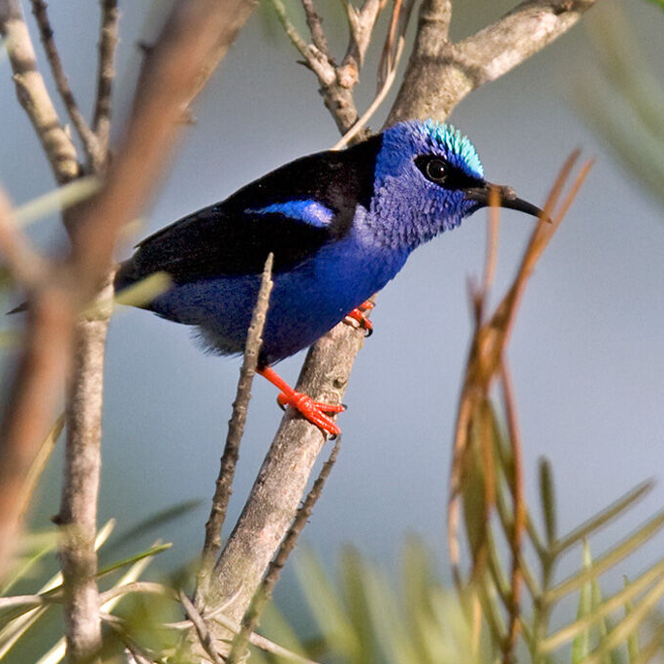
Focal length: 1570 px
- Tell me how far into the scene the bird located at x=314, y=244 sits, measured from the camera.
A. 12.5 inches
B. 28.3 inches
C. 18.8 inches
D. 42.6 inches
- A
